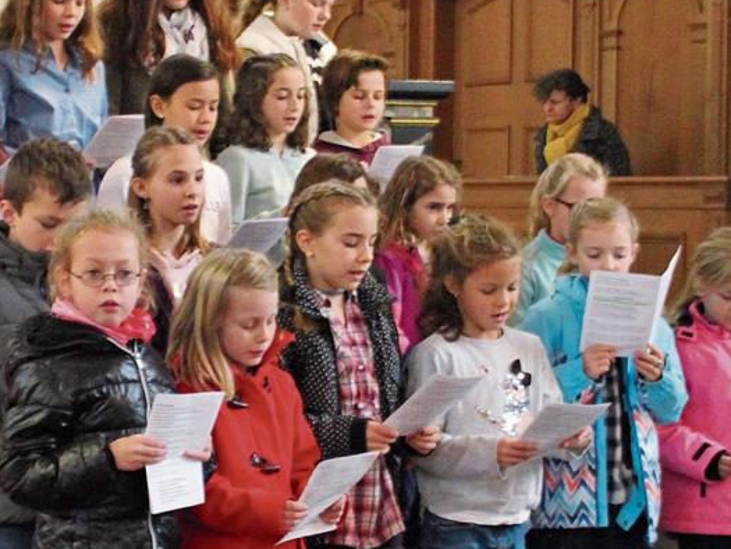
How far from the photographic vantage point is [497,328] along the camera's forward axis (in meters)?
3.49

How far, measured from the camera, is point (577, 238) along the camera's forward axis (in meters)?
3.72

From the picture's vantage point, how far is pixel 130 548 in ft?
9.15

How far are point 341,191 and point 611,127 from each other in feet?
18.8

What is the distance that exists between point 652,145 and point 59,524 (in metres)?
7.23

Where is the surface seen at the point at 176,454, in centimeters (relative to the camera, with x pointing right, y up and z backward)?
(-32, -30, -275)

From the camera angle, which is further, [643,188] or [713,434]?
[643,188]

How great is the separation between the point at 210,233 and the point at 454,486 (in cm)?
87

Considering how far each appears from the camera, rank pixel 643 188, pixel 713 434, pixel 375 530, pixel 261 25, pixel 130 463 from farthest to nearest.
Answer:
pixel 643 188 → pixel 261 25 → pixel 713 434 → pixel 375 530 → pixel 130 463

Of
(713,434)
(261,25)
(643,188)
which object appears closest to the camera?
(713,434)

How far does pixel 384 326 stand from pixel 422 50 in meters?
7.57

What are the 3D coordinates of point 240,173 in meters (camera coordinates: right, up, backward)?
(-0.31, 0.25, -4.12)

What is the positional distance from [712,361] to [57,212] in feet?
5.42

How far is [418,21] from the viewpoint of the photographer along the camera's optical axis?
1083 cm

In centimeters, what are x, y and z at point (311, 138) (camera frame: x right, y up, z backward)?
(-14, 35, -433)

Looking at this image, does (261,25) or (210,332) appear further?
(261,25)

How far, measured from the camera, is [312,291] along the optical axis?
332 cm

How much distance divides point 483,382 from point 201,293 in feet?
2.45

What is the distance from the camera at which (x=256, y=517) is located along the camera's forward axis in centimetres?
292

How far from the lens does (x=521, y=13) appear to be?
33.9 ft

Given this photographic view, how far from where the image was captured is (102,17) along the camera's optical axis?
4.58m

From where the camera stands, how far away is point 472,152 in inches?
421

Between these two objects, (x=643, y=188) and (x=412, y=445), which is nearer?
(x=412, y=445)
